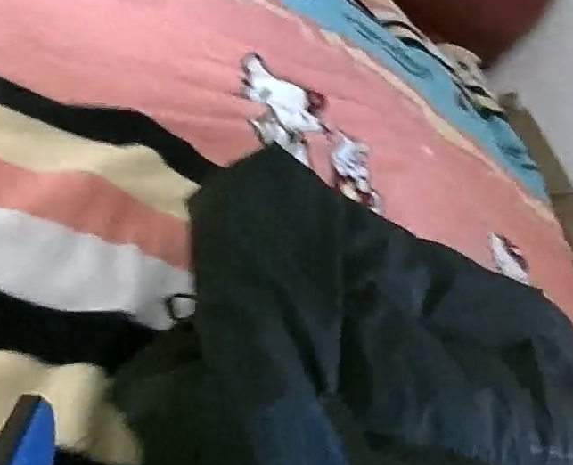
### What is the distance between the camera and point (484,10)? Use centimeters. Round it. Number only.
154

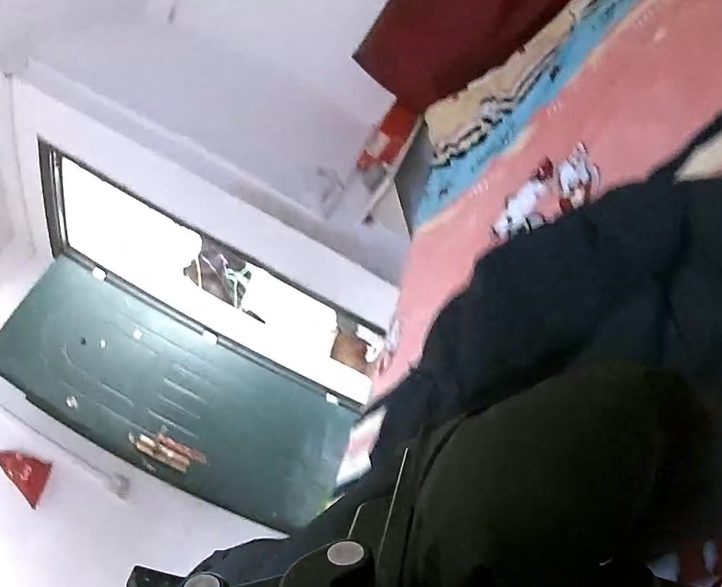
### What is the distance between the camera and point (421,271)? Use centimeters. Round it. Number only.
113

